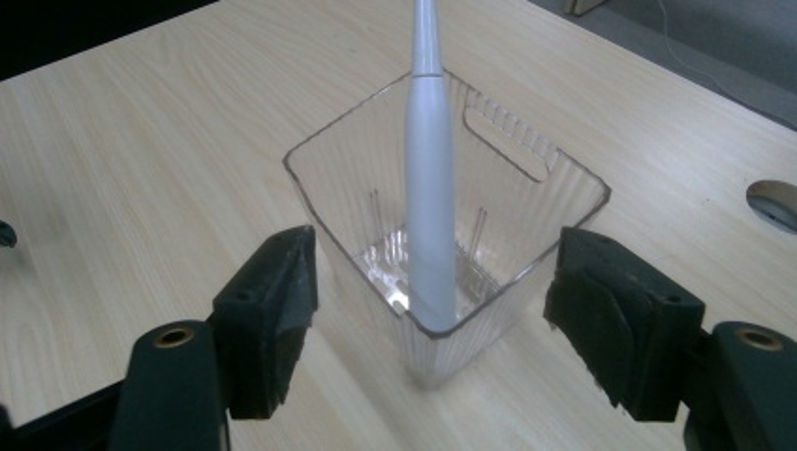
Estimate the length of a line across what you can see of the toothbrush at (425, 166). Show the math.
Physical size ≈ 2.2 cm
Edge pixels: (404, 167), (451, 165)
Size in the image = √((451 − 404)² + (167 − 165)²) = 47 px
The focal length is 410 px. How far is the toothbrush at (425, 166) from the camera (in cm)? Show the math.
Distance from the camera = focal length × physical size / size in the image = 410 × 2.2 / 47 = 19.2 cm
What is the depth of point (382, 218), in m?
0.263
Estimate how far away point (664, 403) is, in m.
0.071
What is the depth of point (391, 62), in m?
0.402
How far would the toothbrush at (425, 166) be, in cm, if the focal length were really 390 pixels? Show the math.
Distance from the camera = focal length × physical size / size in the image = 390 × 2.2 / 47 = 18.3 cm
